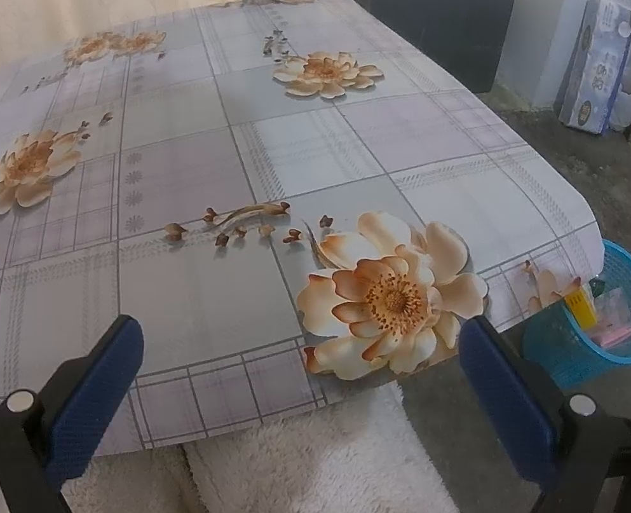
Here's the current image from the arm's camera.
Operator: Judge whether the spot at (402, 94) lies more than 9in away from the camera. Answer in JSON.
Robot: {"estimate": true}
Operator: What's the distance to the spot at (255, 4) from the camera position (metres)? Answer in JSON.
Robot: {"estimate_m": 0.495}
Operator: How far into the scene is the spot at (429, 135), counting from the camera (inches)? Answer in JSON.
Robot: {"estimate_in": 12.1}
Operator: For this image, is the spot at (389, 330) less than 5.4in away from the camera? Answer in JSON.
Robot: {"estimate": false}
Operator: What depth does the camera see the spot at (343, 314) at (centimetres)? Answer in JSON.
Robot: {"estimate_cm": 20.7}
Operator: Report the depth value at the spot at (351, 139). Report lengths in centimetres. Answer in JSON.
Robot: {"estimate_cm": 29.9}
